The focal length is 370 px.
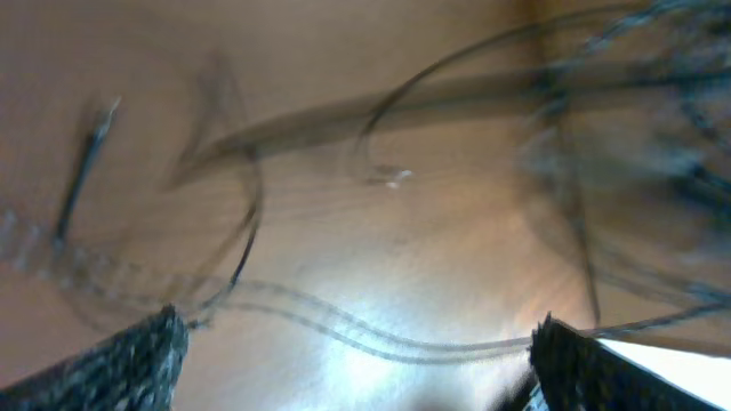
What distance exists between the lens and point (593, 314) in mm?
808

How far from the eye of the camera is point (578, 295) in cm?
75.3

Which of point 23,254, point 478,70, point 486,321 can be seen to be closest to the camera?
point 23,254

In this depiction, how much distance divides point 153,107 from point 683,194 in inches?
35.44

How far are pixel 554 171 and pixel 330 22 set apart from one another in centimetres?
55.0

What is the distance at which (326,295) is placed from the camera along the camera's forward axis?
1.041ft

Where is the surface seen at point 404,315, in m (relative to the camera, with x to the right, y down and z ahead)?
(0.040, 0.113, 0.383)

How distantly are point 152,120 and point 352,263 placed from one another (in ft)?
0.639

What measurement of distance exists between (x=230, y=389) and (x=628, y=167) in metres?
0.861

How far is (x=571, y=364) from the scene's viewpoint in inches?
3.23

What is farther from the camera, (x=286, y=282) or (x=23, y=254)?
(x=286, y=282)

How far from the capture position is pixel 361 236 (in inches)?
13.85

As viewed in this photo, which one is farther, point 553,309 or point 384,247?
point 553,309

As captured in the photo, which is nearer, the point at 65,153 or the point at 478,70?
the point at 65,153

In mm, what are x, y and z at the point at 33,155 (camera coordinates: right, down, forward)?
(-178, -27, 196)

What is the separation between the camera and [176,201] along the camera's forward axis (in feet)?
0.795

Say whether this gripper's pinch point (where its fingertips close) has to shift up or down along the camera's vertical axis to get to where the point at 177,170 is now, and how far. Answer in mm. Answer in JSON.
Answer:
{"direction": "up", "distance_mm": 57}

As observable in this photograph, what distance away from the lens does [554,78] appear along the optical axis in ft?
2.514

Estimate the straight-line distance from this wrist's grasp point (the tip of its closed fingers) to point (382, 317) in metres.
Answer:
0.276

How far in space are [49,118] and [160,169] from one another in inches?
2.37

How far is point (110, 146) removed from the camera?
220mm

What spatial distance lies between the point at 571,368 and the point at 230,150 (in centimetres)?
25.1

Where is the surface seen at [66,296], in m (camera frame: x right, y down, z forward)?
(-0.163, 0.049, 0.200)

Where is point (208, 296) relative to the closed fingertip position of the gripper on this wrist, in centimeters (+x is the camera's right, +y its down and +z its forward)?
(-10.6, 2.8, 15.6)

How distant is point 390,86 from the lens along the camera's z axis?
0.399 metres

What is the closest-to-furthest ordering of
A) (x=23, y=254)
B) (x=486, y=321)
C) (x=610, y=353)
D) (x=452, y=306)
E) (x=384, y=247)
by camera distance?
1. (x=610, y=353)
2. (x=23, y=254)
3. (x=384, y=247)
4. (x=452, y=306)
5. (x=486, y=321)

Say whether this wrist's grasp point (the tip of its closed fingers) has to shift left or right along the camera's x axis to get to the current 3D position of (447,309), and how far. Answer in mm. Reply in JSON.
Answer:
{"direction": "right", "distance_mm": 95}
